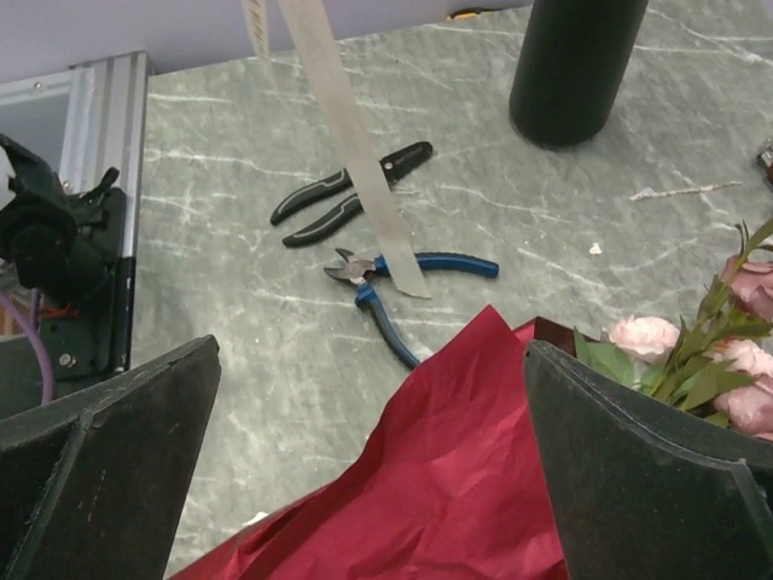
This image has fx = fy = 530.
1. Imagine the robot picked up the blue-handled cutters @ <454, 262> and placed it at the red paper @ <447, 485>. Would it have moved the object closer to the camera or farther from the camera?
Closer
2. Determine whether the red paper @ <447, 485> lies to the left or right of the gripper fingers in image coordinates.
Right
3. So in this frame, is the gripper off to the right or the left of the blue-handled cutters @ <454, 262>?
Left
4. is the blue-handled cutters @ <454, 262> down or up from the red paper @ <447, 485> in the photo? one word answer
Up
